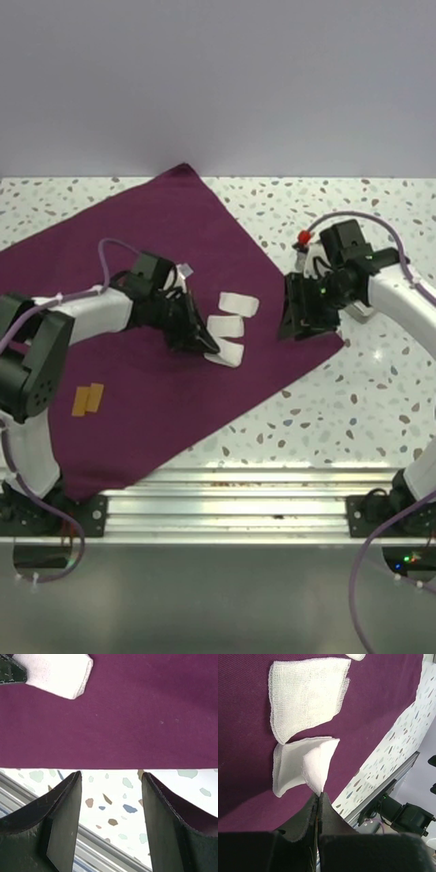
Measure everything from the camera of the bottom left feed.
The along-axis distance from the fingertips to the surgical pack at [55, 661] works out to 124 mm.
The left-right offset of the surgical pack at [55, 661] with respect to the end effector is 52 mm left.
